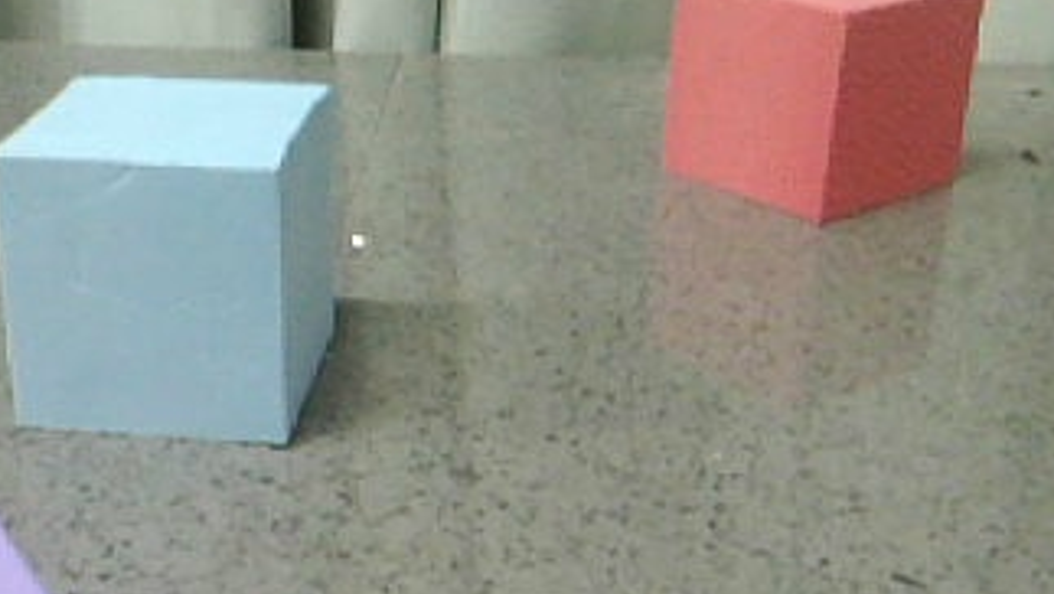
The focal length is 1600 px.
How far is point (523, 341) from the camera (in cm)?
38.4
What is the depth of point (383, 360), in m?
0.376
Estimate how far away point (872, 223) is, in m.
0.450
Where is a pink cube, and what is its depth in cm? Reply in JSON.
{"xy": [820, 60], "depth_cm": 43.5}
